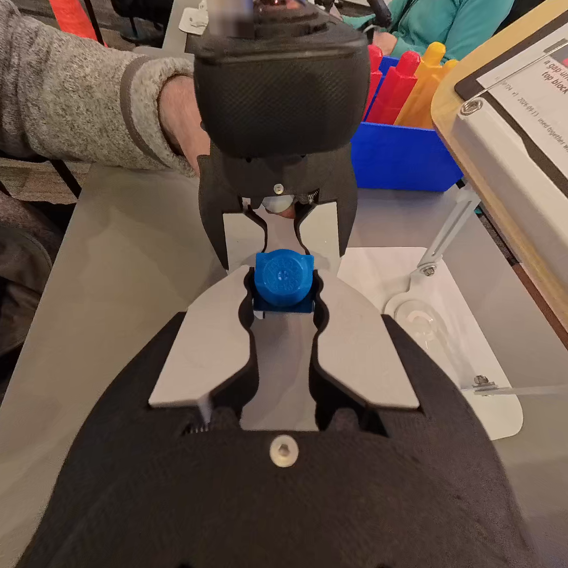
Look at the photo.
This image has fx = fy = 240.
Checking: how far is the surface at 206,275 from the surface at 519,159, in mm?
around 257 millimeters
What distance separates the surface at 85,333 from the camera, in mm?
around 213 millimeters
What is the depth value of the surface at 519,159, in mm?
around 127 millimeters
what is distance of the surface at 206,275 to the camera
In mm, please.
around 261 millimeters
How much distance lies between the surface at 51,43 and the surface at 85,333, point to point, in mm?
around 269 millimeters
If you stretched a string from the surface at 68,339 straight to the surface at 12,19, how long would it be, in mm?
around 301 millimeters
